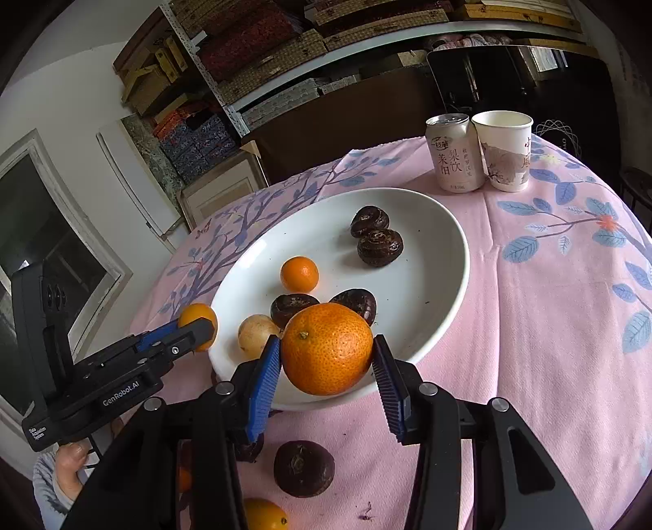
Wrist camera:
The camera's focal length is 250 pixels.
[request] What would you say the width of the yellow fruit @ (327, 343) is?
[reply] Approximately 4.0 centimeters.
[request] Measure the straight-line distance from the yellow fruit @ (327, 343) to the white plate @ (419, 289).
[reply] Approximately 11.9 centimeters.
